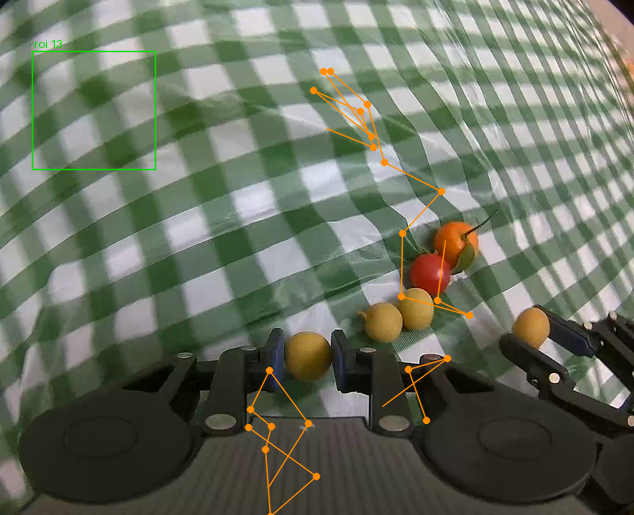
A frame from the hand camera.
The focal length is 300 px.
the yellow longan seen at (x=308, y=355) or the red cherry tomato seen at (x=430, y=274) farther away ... The red cherry tomato
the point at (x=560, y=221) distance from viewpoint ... 0.250 m
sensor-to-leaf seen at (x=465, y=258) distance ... 0.205 m
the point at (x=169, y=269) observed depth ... 0.213 m
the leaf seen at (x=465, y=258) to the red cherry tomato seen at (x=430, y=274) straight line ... 0.036 m
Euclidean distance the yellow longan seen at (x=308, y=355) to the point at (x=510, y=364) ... 0.162 m
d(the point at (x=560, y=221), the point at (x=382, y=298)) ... 0.259 m
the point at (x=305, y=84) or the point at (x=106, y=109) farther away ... The point at (x=305, y=84)
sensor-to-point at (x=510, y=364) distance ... 0.174 m
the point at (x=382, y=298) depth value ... 0.208 m
